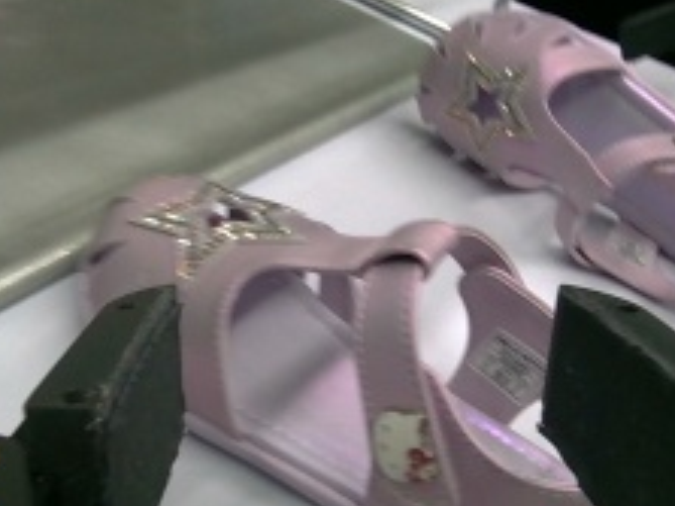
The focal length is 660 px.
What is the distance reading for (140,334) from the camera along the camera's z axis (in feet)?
0.277

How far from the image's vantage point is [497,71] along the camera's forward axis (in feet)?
0.949

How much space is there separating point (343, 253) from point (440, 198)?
15.4 cm

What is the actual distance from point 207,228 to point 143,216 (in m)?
0.023

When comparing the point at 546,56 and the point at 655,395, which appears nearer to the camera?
the point at 655,395

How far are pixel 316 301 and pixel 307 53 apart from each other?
211 mm

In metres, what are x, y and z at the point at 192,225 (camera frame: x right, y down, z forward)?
(-0.041, -0.007, 0.182)

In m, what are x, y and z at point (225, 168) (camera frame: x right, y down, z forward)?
(-0.047, -0.035, 0.274)

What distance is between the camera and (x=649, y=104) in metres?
0.282

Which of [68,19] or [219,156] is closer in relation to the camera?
[219,156]

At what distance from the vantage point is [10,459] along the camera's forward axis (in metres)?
0.063

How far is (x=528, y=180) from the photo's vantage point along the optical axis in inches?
12.49

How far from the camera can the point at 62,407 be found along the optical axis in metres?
0.067

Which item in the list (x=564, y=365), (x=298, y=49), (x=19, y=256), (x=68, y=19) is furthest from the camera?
(x=298, y=49)

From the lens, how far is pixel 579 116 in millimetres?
296

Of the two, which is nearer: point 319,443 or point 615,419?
point 615,419

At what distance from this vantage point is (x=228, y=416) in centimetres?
16.9

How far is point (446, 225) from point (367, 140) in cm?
18.6

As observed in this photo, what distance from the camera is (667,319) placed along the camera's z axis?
27.3cm

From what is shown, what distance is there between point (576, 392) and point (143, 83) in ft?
0.908

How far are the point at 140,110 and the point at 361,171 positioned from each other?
0.342 feet

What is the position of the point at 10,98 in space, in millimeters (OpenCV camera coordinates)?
(-143, -67, 283)

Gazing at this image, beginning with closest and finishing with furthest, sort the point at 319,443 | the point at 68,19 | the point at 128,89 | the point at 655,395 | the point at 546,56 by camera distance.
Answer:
the point at 655,395, the point at 319,443, the point at 546,56, the point at 128,89, the point at 68,19
